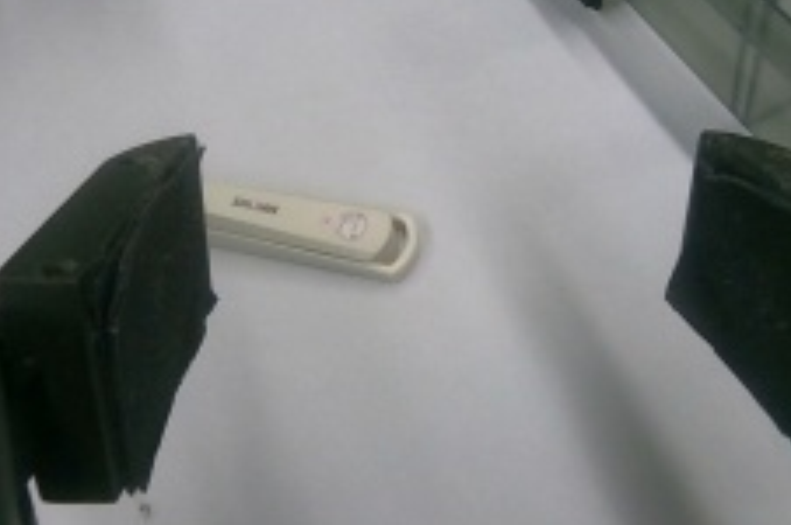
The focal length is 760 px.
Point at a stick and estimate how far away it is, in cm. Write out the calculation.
Position in the image: (327, 232)
Edges: (304, 259), (314, 201)
Apparent span = sqrt((314 - 304)^2 + (259 - 201)^2) = 59 px
Actual span: about 1.4 cm
Distance = focal length * actual span / apparent span = 760 * 1.4 / 59 = 18.0 cm
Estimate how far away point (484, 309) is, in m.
0.16
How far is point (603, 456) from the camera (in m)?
0.14
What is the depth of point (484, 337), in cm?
16.0
